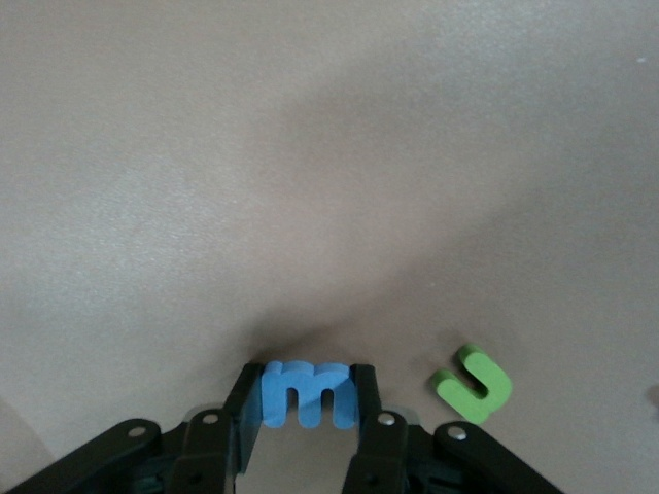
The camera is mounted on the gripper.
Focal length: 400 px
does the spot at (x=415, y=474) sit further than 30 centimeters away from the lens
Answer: no
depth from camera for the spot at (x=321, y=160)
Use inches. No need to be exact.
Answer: Approximately 6 inches.
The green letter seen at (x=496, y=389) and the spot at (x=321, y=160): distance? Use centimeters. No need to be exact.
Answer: Around 11 centimeters.
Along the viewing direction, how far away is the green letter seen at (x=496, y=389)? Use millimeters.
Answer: It's roughly 148 millimeters from the lens.
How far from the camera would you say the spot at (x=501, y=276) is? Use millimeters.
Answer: Around 148 millimeters.
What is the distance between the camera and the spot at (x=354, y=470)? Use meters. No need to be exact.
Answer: Looks like 0.09 meters.
